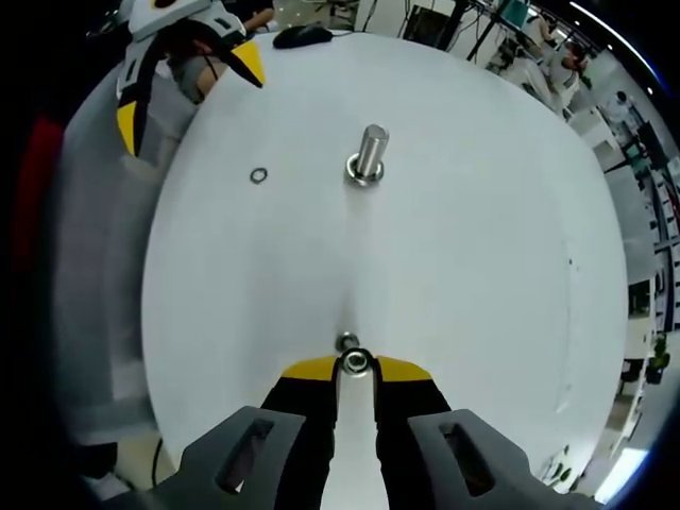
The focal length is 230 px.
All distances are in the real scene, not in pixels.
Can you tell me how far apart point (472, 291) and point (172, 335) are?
305 mm

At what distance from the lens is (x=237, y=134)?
21.1 cm

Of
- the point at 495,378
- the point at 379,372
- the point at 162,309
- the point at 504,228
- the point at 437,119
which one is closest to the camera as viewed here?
the point at 379,372

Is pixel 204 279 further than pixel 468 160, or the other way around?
pixel 468 160

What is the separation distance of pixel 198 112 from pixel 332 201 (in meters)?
0.25

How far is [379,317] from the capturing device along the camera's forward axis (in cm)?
19.0

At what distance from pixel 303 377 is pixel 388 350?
12.1 cm

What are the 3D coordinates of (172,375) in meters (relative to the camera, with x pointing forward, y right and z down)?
(0.156, -0.179, 0.118)

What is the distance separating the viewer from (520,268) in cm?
21.6

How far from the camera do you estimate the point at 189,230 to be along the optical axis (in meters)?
0.19

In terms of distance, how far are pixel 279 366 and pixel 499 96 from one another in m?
0.59

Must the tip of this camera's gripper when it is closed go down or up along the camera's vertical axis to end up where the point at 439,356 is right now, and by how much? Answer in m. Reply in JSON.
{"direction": "down", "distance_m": 0.029}

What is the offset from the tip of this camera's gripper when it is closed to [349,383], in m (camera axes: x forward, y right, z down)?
(0.050, -0.003, 0.045)

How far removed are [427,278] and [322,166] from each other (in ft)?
0.49

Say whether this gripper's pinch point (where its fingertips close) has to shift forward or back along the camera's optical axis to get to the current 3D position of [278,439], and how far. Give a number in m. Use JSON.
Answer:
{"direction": "back", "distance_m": 0.081}

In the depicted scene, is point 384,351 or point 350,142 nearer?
point 384,351

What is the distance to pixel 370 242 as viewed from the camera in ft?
0.66

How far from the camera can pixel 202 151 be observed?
7.99 inches

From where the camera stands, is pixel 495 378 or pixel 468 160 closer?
pixel 495 378

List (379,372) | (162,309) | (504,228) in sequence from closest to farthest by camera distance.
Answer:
(379,372), (162,309), (504,228)

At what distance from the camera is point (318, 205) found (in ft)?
0.67

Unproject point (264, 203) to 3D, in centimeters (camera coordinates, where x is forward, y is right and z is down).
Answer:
(19.8, -7.9, -5.4)

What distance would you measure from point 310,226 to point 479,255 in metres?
0.18

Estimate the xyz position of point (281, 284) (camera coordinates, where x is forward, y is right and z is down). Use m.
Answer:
(0.186, -0.057, 0.020)

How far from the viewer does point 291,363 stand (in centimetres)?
17.4

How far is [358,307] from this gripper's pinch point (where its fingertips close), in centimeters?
6.8

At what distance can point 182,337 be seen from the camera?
0.17 meters
